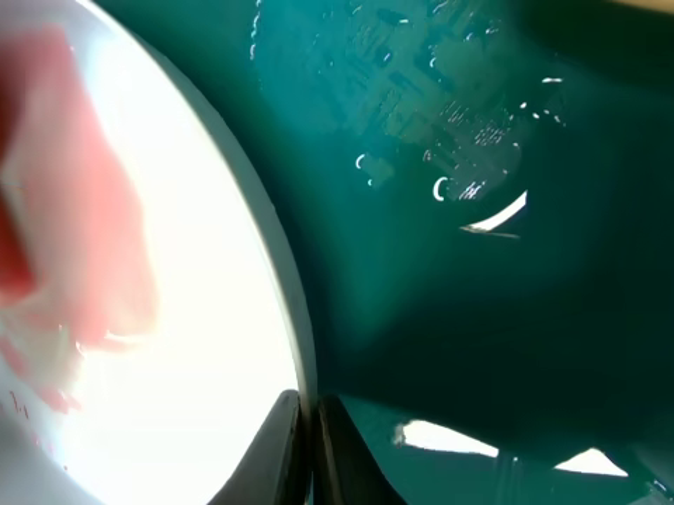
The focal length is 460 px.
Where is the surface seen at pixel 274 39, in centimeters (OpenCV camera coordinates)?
(-1.3, -4.5, 9.5)

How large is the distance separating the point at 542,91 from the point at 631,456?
66 mm

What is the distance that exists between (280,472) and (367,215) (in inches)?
2.03

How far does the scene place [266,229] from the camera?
10.2cm

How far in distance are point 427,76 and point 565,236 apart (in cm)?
3.7

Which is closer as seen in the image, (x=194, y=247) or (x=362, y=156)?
(x=362, y=156)

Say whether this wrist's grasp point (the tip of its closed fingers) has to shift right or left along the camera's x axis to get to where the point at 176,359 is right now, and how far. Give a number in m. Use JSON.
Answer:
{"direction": "left", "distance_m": 0.040}

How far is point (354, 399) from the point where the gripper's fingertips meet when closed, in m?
0.015

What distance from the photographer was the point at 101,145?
12.1cm

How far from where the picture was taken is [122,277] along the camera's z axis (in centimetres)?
13.1

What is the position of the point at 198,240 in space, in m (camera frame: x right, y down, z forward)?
(-0.035, -0.003, 0.114)

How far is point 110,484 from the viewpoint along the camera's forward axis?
15.7 cm

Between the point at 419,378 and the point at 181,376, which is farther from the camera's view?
the point at 181,376

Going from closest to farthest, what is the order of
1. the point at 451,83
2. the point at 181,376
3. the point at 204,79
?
the point at 451,83, the point at 204,79, the point at 181,376

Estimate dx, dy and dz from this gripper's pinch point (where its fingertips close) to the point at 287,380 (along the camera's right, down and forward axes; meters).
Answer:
(-0.006, -0.003, 0.016)

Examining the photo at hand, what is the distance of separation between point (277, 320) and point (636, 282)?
0.233 feet

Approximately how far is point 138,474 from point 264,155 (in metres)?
0.119

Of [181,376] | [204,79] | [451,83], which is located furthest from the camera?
[181,376]

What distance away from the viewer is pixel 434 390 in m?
0.097

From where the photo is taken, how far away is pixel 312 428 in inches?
3.57

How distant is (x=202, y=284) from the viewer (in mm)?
117

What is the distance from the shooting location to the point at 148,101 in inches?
4.35

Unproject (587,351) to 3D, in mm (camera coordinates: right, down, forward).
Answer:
(44, 17, 83)

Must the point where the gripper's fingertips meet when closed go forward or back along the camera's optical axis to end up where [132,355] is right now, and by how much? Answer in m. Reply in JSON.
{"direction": "forward", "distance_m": 0.043}

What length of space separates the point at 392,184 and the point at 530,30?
1.35 inches

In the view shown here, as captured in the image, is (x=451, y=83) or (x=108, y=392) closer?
(x=451, y=83)

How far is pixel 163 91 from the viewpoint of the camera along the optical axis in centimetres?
10.7
